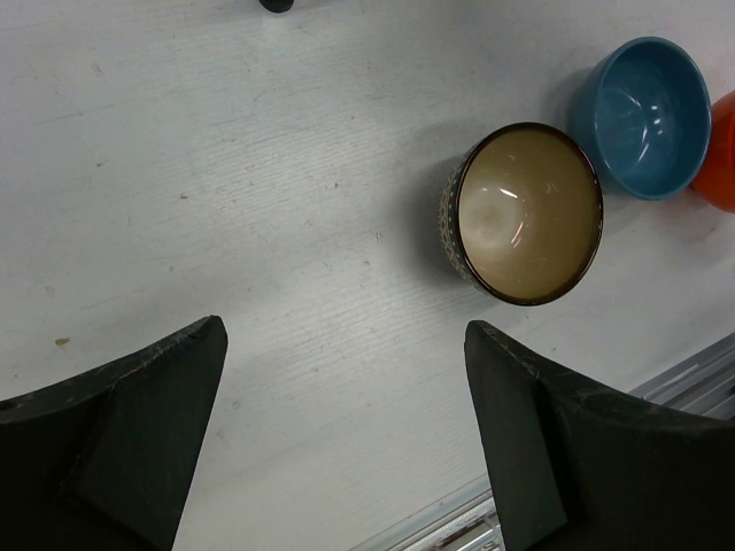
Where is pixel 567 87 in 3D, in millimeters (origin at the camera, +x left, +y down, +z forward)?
(-164, -151, 351)

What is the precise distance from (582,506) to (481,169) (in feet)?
0.861

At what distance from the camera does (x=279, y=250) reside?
0.287 meters

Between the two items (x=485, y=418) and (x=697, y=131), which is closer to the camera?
(x=485, y=418)

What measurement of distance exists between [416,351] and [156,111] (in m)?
0.226

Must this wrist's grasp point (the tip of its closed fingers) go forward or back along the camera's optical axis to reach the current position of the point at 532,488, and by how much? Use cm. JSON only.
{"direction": "back", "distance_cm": 5.8}

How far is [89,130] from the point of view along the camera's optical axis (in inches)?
9.80

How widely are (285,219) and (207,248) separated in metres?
0.051

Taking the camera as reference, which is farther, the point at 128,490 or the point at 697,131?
the point at 697,131

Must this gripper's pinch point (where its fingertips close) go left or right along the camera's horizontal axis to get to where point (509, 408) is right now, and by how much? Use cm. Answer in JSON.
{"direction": "right", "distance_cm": 4.1}

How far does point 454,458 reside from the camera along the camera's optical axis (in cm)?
33.9

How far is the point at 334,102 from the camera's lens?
0.960ft

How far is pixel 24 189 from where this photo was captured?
0.241 meters

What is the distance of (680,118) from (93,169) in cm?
42.5

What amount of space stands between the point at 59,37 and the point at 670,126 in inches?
17.01

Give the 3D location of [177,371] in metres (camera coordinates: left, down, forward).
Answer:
(0.046, 0.023, 0.114)

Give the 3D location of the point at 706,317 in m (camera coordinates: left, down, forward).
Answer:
(-0.327, 0.035, 0.418)

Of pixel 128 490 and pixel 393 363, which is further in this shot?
pixel 393 363

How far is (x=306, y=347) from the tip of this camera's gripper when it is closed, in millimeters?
153

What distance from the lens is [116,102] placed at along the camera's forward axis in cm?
25.2

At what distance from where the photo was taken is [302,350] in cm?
29.6

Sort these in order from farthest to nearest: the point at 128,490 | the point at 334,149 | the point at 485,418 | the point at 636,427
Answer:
the point at 334,149 > the point at 485,418 > the point at 128,490 > the point at 636,427

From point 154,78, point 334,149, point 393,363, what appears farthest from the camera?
point 393,363

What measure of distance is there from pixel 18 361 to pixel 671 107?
1.599 feet

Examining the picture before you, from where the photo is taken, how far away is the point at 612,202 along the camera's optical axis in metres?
0.373

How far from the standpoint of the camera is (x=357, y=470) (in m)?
0.314

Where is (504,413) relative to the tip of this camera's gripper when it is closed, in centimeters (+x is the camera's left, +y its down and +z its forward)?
(-4.1, 1.6, -4.0)
